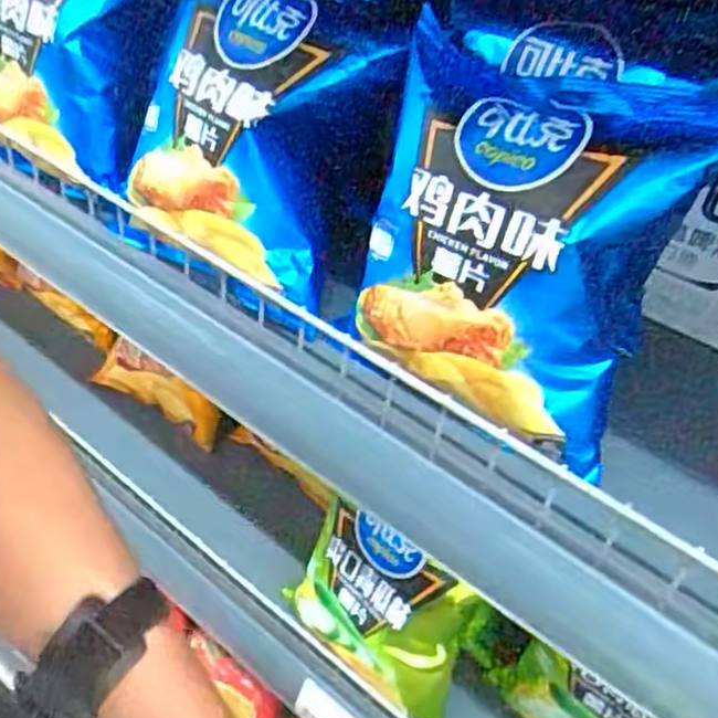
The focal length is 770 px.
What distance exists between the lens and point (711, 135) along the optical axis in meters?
0.323

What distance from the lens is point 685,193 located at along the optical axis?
319 millimetres

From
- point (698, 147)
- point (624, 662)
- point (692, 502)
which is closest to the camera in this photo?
point (698, 147)

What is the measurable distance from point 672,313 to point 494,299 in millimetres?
197

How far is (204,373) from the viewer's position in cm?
46.5

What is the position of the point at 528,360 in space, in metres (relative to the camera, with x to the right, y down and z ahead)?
(0.076, 0.001, 0.362)

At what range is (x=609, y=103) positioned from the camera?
349 mm

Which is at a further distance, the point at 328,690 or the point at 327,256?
the point at 328,690

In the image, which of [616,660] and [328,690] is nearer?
[616,660]

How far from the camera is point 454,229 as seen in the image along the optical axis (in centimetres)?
35.5

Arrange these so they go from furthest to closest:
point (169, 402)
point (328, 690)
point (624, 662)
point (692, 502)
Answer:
point (169, 402)
point (328, 690)
point (692, 502)
point (624, 662)

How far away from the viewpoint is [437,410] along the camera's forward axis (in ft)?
1.354

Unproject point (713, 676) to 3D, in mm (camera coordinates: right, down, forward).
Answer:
(149, 134, 347)

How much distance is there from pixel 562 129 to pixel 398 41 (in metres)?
0.106

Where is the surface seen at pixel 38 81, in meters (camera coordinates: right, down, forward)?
(-0.204, -0.177, 0.471)

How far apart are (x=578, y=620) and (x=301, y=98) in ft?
0.948

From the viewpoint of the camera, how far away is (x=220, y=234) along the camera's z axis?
0.428 m

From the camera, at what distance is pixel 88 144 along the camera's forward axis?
19.05 inches

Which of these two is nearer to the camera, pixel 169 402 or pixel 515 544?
pixel 515 544

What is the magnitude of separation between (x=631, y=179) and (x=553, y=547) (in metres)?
0.170

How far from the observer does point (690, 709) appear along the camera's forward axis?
0.355 meters

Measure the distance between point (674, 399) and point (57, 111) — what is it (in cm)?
41.8
